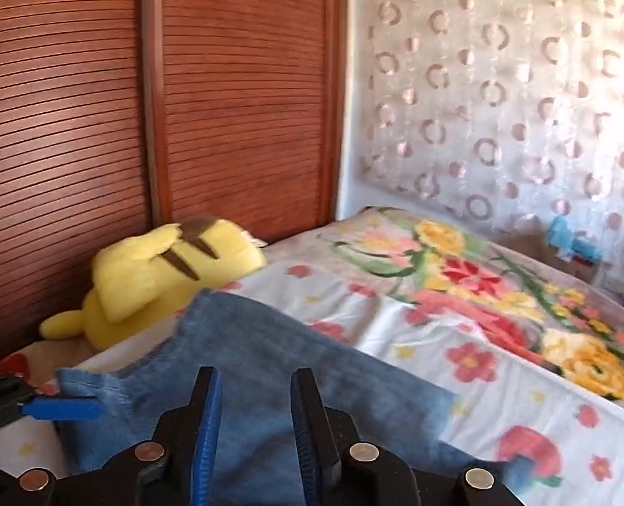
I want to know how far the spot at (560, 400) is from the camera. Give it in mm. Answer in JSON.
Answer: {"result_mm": 342}
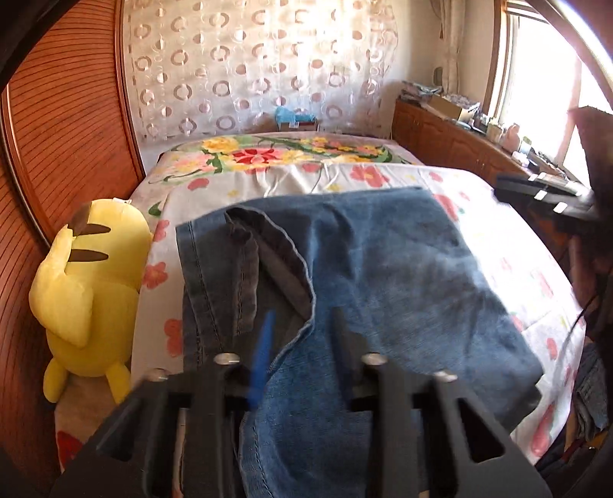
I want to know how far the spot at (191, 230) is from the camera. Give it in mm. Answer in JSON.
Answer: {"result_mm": 163}
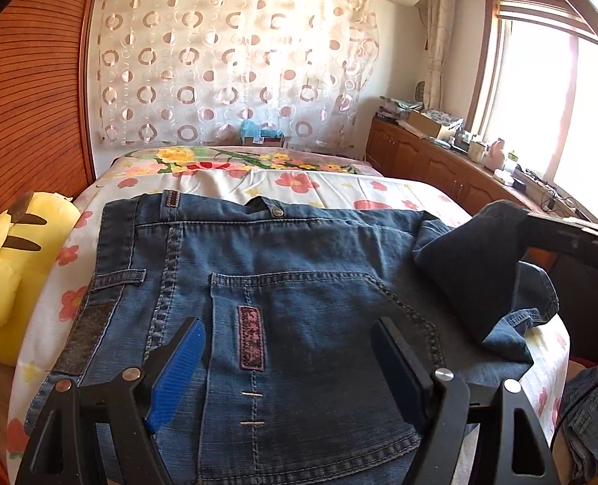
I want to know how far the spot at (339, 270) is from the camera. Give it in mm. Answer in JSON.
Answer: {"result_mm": 219}
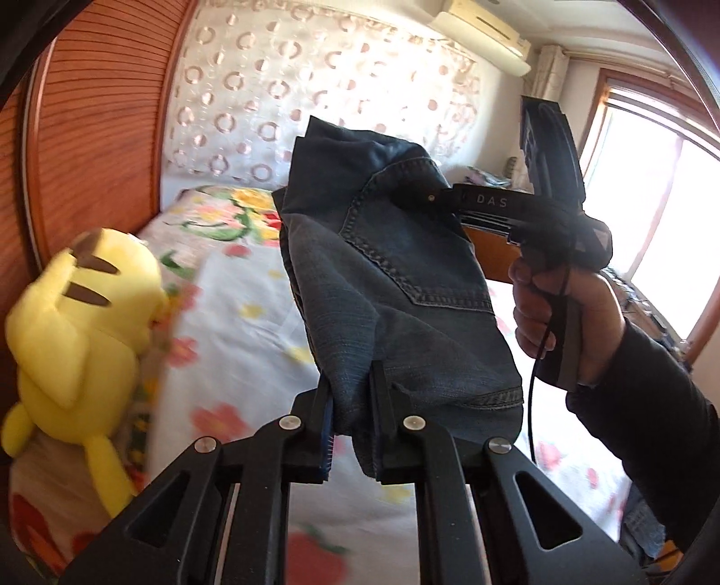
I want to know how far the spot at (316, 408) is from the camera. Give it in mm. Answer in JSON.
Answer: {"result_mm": 85}
